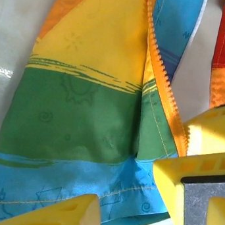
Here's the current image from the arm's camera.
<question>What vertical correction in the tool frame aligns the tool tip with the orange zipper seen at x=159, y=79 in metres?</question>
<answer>0.019 m up</answer>
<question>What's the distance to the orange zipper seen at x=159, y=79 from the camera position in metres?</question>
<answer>0.165 m</answer>
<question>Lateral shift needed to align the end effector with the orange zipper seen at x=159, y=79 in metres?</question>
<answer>0.004 m right</answer>
